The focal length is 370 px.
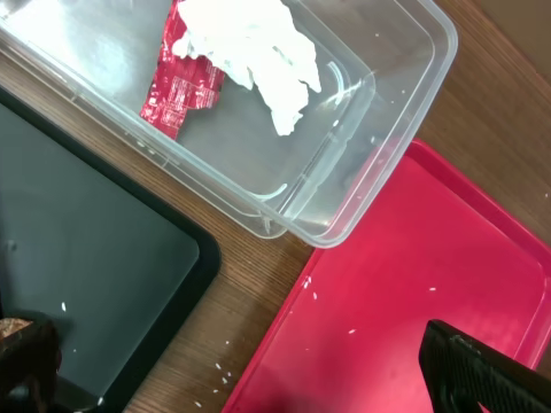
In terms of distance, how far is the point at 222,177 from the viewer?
20.7 centimetres

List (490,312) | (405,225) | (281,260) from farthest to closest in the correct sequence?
1. (490,312)
2. (405,225)
3. (281,260)

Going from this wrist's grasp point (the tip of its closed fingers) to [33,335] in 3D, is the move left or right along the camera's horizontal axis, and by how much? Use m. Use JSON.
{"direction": "left", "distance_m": 0.046}

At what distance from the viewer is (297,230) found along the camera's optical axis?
0.231 metres

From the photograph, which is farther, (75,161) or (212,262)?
(212,262)

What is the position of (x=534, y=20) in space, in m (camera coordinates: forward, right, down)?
(0.442, 0.289, -0.209)

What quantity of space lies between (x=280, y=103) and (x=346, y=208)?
0.369 ft

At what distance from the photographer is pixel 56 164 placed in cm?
27.0

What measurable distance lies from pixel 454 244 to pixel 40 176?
393 millimetres

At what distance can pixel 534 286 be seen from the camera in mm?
446

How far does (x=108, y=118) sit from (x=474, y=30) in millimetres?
384

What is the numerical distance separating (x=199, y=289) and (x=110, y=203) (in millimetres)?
101

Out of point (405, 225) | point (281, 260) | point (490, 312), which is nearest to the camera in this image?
point (281, 260)

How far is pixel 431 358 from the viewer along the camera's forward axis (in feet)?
0.309

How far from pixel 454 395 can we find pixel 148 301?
0.258 m

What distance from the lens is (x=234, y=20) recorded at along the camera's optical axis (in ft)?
0.892

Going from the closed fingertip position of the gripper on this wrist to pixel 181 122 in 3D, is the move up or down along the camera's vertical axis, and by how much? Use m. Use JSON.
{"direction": "up", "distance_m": 0.099}

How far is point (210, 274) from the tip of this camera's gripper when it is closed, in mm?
225

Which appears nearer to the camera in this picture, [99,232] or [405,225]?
[99,232]

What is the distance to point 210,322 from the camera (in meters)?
0.317

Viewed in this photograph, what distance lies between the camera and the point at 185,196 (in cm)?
30.7

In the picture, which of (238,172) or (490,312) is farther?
(490,312)

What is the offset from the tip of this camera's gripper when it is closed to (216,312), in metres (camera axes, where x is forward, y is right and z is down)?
(0.224, -0.042, 0.058)

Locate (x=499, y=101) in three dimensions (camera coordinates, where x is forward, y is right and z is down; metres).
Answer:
(0.426, 0.243, -0.115)

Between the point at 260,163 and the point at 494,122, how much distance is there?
0.901 ft

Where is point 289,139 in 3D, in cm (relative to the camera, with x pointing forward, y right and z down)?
(33.3, 1.2, -5.9)

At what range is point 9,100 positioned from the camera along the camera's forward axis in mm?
256
